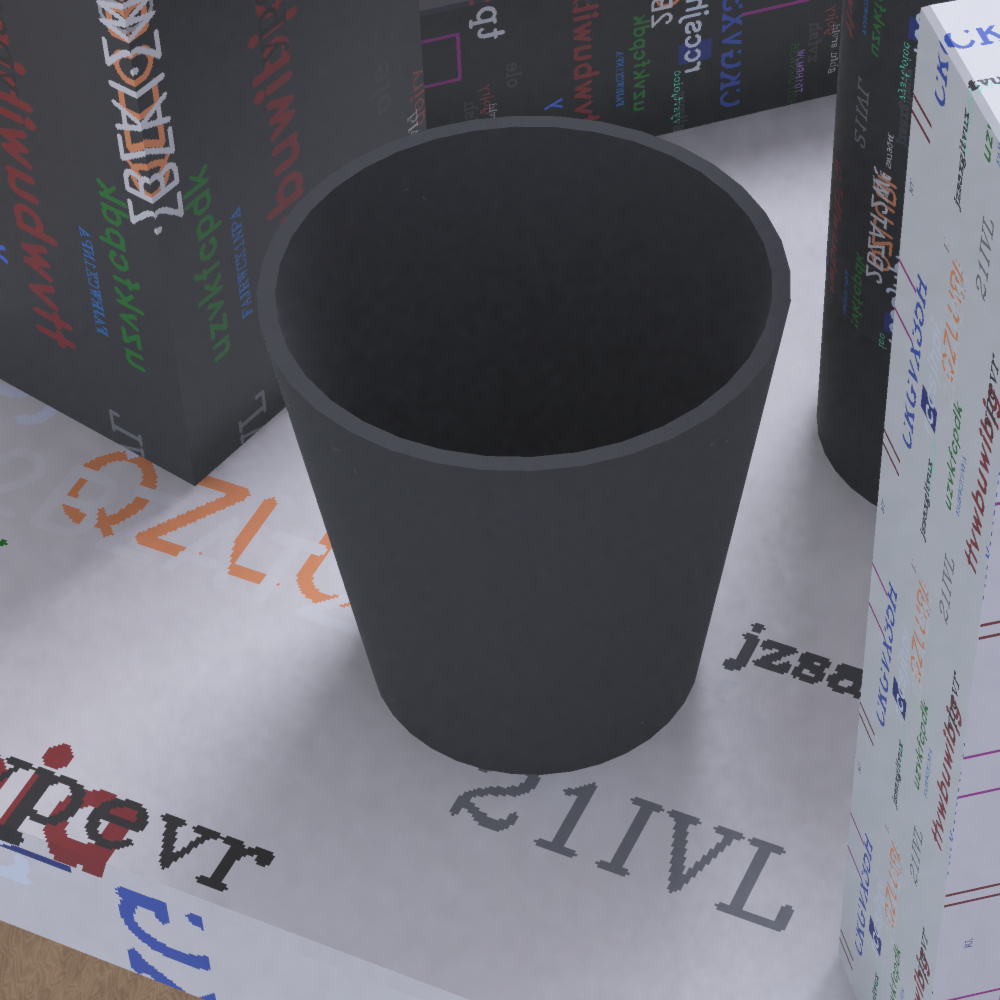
<question>what is distance of the cup at pixel (528, 353) to the camera</question>
<answer>52.9 centimetres</answer>
<question>For this image, is the spot at (799, 304) less than 100 centimetres away from the camera? (Y/N)</question>
<answer>Y</answer>
<question>Estimate the camera's range to the spot at (653, 330).</question>
<answer>51.6 centimetres</answer>
<question>Which of the spot at (327, 730) or the spot at (973, 109) is the shorter distance from the camera?</question>
<answer>the spot at (973, 109)</answer>
<question>The spot at (989, 885) vs the spot at (581, 938): is the first one nearer the camera? (Y/N)</question>
<answer>Y</answer>
<question>How much distance lies between the cup at pixel (528, 353) and the spot at (761, 271), point to point?</question>
<answer>6.3 centimetres</answer>
